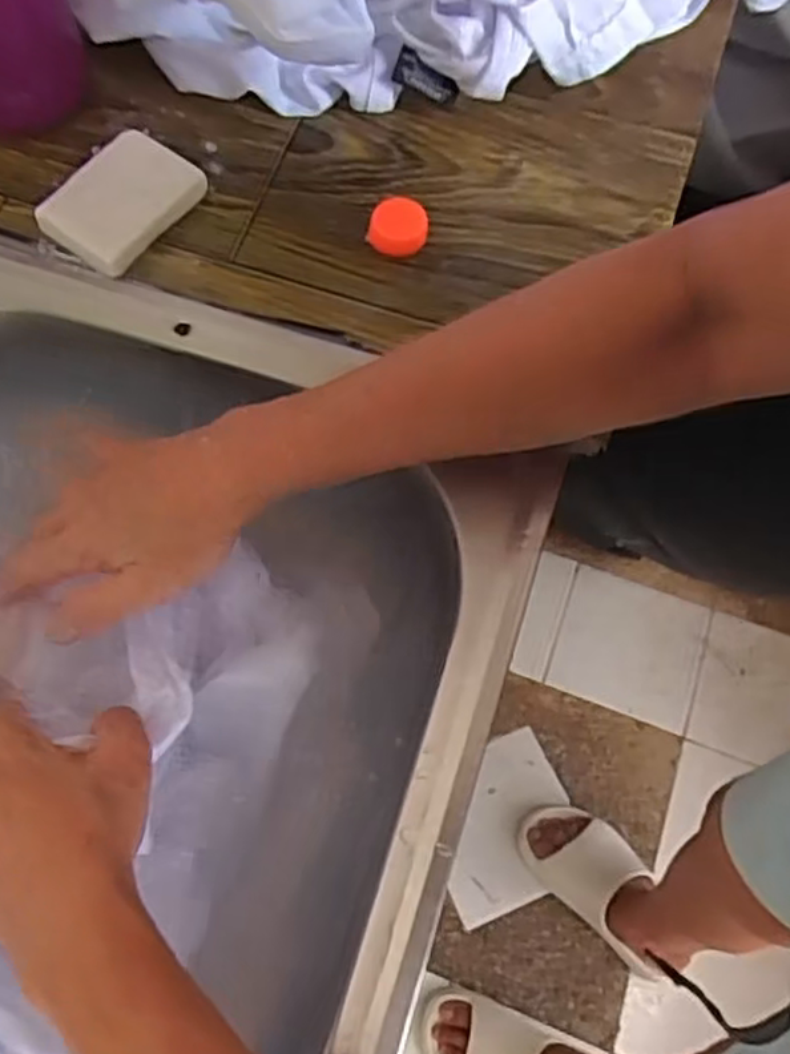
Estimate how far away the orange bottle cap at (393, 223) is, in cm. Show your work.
Opposite edges: (367, 226), (429, 226)
Real span ≈ 3.4 cm
Span in the image = 429 - 367 = 62 px
Focal length ≈ 860 px
Depth = focal length * real span / span in the image = 860 * 3.4 / 62 = 47.2 cm
